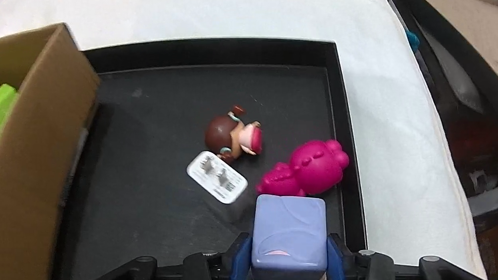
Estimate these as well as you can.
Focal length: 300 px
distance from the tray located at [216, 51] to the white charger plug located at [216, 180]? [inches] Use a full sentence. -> The 3D distance between the tray located at [216, 51] and the white charger plug located at [216, 180] comes to 5.7 inches.
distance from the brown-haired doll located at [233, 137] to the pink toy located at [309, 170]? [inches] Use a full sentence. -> The 3D distance between the brown-haired doll located at [233, 137] and the pink toy located at [309, 170] comes to 2.4 inches.
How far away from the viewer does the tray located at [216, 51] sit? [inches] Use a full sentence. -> From the lens, the tray located at [216, 51] is about 10.1 inches away.
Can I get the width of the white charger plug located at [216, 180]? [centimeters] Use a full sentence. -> The width of the white charger plug located at [216, 180] is 2.1 centimeters.
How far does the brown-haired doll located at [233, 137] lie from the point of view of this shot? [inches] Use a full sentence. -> The brown-haired doll located at [233, 137] appears at a camera distance of 8.3 inches.
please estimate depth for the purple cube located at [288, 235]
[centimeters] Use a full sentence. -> The purple cube located at [288, 235] lies at roughly 13.2 centimeters from the camera.
